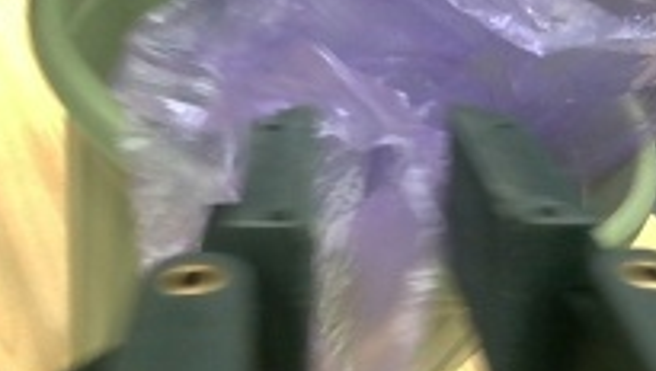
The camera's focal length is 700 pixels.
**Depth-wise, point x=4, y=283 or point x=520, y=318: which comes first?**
Point x=520, y=318.

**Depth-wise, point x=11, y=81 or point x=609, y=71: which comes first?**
Point x=609, y=71.

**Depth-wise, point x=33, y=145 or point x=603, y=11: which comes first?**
Point x=603, y=11.

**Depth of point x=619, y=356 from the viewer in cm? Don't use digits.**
Six centimetres.

